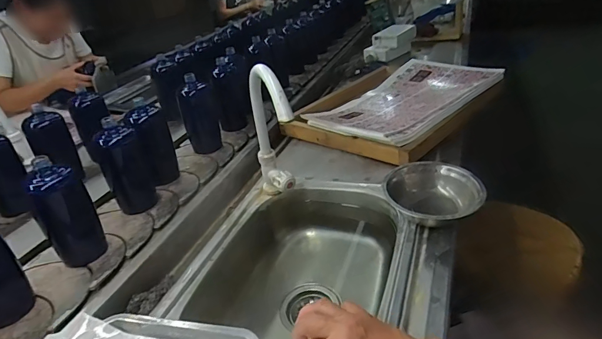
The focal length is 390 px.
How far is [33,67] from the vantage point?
4.809 feet

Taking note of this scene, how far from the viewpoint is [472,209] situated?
1.991 ft

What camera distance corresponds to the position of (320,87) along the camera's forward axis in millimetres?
1389

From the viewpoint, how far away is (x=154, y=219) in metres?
0.753

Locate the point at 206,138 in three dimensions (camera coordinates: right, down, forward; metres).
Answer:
(-0.234, -0.076, 0.966)

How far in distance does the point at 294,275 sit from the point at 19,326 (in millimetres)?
446

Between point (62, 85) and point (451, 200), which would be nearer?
point (451, 200)

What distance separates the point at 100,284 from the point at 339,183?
469 millimetres

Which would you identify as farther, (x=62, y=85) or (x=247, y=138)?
(x=62, y=85)

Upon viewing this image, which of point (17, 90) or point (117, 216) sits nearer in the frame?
point (117, 216)

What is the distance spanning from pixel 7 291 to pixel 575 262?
108.2cm

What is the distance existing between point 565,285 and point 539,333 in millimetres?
136

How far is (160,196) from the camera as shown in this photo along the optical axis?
0.832 metres

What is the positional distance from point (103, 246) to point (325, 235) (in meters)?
0.414

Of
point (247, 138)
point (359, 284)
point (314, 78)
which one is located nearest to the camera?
point (359, 284)

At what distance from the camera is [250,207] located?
0.809 m

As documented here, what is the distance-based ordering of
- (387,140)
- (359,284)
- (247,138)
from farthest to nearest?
(247,138) > (387,140) > (359,284)

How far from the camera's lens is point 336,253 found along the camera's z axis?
2.585 ft

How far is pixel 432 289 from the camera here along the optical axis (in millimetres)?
545

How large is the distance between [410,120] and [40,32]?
1317 mm

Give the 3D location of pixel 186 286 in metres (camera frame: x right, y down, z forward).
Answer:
(-0.184, 0.188, 0.627)

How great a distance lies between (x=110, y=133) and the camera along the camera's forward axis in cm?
72.9

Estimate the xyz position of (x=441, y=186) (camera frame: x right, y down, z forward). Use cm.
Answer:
(25.2, 3.1, 70.1)
